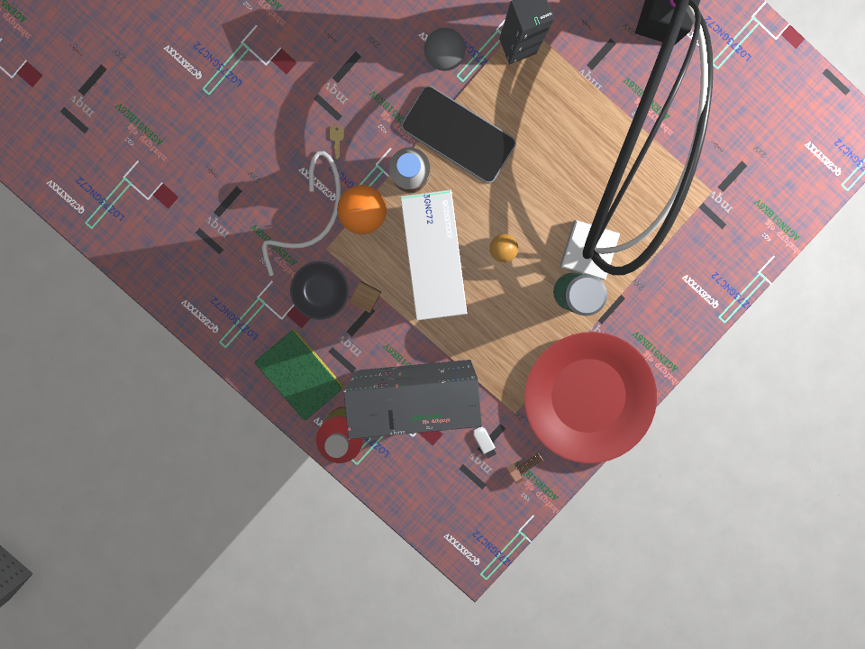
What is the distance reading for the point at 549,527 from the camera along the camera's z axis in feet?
7.502

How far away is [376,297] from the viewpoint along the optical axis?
1.322m

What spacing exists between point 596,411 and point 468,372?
9.71 inches

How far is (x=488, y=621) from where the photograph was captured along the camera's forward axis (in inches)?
90.66

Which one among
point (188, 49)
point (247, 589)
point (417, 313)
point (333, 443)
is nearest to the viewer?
point (417, 313)

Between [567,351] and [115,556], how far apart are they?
1.433m

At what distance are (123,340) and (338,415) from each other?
114.3 cm

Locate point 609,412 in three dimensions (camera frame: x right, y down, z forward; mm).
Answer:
(251, 125, 1361)

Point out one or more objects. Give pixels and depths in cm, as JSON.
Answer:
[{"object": "bolt", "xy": [523, 468], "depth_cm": 135.6}, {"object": "box", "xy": [525, 28], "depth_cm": 113.3}]

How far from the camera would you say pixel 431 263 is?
3.732ft

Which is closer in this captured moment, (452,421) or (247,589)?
(452,421)

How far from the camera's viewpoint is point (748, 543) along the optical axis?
229.0cm

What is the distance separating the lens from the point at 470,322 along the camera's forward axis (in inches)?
53.39

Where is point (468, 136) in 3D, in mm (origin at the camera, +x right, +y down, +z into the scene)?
(51, -260, 1330)

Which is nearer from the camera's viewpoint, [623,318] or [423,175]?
[423,175]

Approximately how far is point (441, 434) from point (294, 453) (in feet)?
3.206

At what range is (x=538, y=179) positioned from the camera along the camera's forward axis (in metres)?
1.342

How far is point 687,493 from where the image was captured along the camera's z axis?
2.281 m
